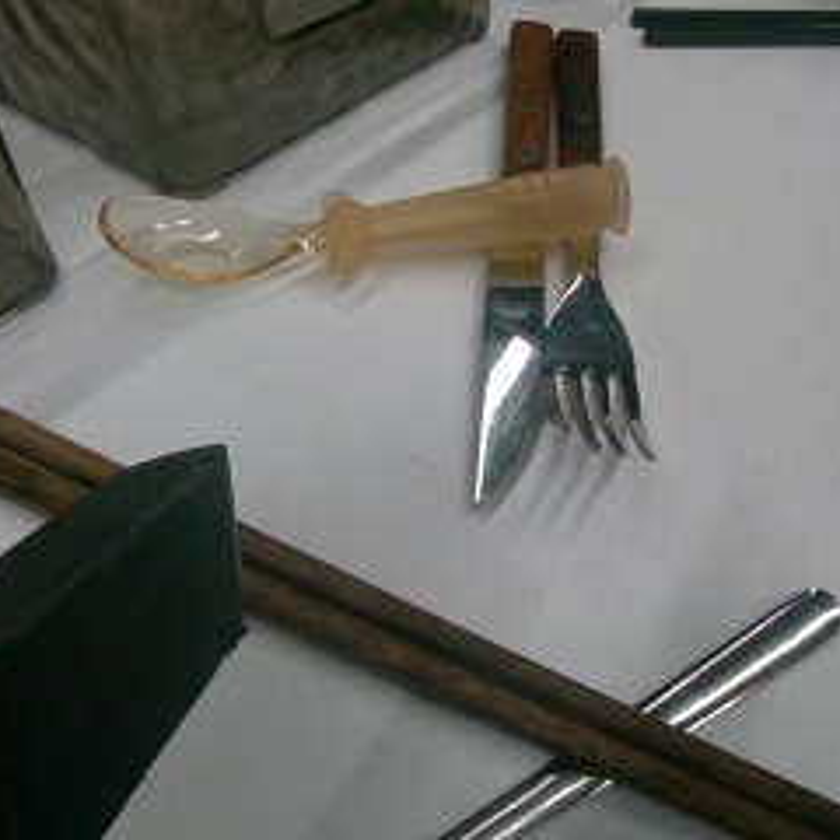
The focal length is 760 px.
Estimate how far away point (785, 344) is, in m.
0.20
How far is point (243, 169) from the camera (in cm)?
21.5
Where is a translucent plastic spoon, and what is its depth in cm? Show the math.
Location: (197, 243)
Edges: (115, 245), (628, 205)
Apparent size = sqrt((628 - 115)^2 + (245 - 205)^2) = 515 px
Actual size: about 12.7 cm
Depth = focal length * actual size / apparent size = 760 * 12.7 / 515 = 18.7 cm
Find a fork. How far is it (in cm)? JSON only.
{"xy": [589, 351], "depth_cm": 18.5}
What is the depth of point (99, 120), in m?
0.20
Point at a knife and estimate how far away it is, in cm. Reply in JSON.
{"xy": [512, 411], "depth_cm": 17.0}
